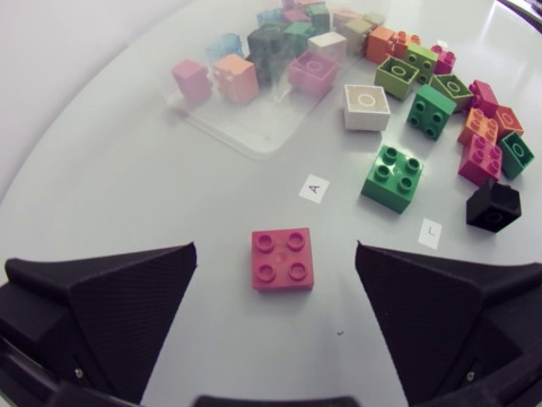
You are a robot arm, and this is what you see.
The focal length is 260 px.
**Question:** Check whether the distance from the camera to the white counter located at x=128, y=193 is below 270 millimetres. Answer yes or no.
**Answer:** yes

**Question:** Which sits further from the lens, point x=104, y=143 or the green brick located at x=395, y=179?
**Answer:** point x=104, y=143

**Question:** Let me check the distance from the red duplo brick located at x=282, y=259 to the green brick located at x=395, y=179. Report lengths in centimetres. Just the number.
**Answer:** 8.3

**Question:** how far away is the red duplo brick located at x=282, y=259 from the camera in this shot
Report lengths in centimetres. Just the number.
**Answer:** 13.1

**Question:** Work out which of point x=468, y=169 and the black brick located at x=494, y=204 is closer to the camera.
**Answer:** black brick located at x=494, y=204

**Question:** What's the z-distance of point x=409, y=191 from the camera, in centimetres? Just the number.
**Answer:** 13.7

